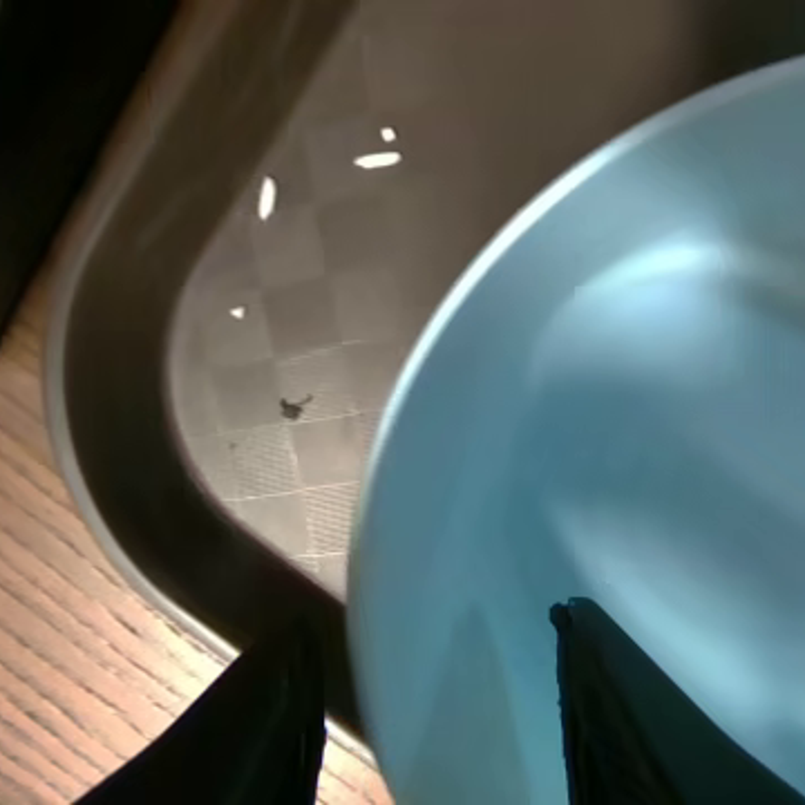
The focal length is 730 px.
Does the bowl at x=745, y=425 appear on the right-hand side relative to the gripper? True or false? -> True
In the image, to point at the bowl at x=745, y=425, up or down for the end effector? Answer in a sentence. -> For the fingers to point right at the bowl at x=745, y=425, the wrist-cam view says move up.
how far do the fingers have to go forward to get to the bowl at x=745, y=425
Round it. Answer in a sentence. -> The along-axis distance from the fingertips to the bowl at x=745, y=425 works out to 3 centimeters.
